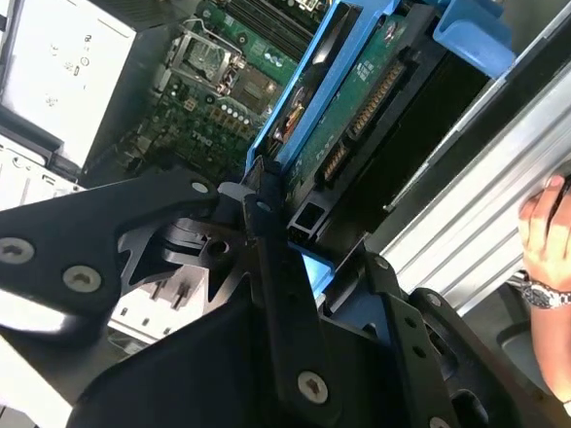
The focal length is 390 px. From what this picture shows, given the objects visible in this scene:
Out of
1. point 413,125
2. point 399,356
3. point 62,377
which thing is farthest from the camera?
point 413,125

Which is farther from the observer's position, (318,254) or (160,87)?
(160,87)

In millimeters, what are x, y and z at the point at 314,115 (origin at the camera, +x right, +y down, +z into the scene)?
(10, -35, 138)

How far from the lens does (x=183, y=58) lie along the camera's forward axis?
0.401m

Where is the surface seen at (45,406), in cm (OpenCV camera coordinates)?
(-3.8, 3.1, 5.9)

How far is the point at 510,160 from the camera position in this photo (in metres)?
0.479

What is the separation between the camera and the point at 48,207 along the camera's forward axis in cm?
7.7

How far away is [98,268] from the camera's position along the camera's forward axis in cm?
7.0

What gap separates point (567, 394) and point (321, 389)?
80.1 cm

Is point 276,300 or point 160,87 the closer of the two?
point 276,300

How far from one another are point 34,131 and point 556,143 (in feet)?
1.823

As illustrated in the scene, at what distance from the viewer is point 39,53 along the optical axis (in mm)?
284

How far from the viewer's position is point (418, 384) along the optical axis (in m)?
0.076

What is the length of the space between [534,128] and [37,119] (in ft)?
1.701

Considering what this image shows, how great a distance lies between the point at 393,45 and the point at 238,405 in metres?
0.095

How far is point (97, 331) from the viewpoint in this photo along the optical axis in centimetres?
6.6

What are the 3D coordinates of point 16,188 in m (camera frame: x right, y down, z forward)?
(-0.381, -0.037, 0.532)

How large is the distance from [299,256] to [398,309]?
1.12 inches

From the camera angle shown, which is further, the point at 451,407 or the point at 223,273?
the point at 223,273

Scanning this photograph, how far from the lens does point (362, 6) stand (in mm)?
135

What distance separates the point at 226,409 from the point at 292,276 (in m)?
0.034

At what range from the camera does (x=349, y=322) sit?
0.369ft

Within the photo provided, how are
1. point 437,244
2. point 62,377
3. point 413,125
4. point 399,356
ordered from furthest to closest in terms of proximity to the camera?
1. point 437,244
2. point 413,125
3. point 399,356
4. point 62,377
